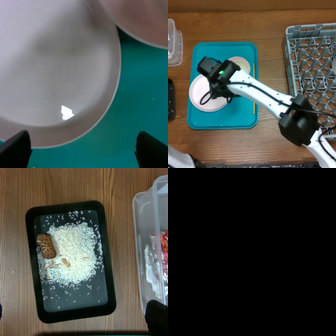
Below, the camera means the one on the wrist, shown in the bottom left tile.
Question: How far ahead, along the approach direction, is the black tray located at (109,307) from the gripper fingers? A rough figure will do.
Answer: 22 cm

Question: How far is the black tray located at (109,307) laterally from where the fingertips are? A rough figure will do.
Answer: right: 9 cm

